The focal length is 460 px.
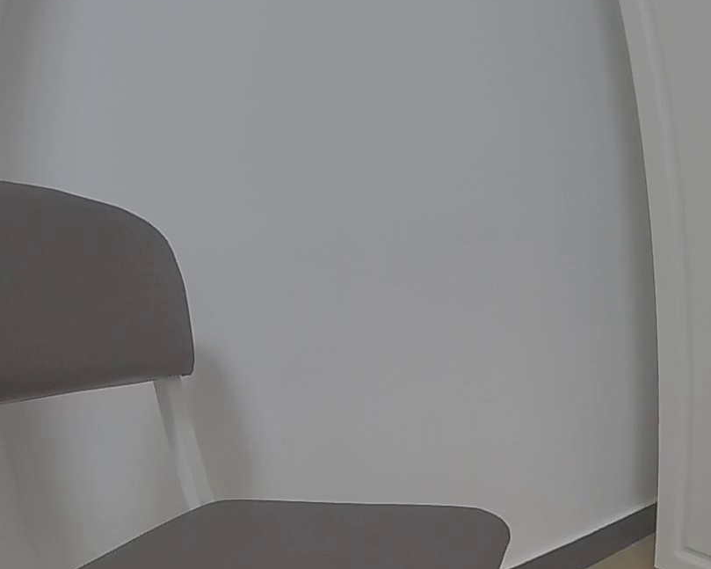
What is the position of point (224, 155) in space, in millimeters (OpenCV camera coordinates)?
(-201, -200, 720)

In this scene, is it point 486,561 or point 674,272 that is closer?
point 486,561

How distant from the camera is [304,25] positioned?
777 millimetres

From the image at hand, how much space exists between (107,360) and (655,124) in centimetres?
88.6

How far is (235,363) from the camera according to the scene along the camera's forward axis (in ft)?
2.25

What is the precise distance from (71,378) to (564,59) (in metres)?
1.07

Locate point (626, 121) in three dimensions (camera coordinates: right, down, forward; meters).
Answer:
(0.618, -0.433, 0.983)

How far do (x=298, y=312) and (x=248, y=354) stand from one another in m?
0.10

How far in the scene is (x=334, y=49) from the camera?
78.8 cm

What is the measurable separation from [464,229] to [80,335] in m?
0.62

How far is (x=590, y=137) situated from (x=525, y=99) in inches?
7.23

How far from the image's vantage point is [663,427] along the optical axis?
662mm

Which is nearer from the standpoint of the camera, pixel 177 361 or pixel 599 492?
pixel 177 361

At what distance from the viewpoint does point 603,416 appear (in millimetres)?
873

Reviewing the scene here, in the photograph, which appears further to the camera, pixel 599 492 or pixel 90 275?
pixel 599 492

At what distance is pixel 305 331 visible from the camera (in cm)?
72.2

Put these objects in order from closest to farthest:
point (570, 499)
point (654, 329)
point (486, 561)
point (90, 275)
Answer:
point (486, 561), point (90, 275), point (570, 499), point (654, 329)

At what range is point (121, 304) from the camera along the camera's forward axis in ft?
1.59

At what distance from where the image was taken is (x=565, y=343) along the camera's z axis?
859 millimetres

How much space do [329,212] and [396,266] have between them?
14.0cm

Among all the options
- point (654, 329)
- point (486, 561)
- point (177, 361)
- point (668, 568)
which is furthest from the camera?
point (654, 329)

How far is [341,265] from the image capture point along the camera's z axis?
0.75 m

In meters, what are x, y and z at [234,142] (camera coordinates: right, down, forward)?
(-0.189, -0.222, 0.727)
